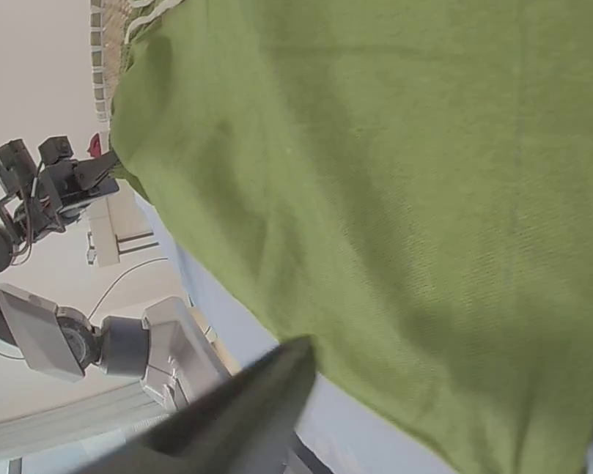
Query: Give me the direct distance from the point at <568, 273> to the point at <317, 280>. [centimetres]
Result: 9.1 centimetres.
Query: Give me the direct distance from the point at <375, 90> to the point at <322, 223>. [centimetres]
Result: 4.7 centimetres.
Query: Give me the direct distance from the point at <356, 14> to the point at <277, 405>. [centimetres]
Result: 10.2 centimetres.
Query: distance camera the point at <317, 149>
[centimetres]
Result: 11.5 centimetres.
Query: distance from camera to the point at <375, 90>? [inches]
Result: 3.7 inches.
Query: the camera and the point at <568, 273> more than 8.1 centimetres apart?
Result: No.
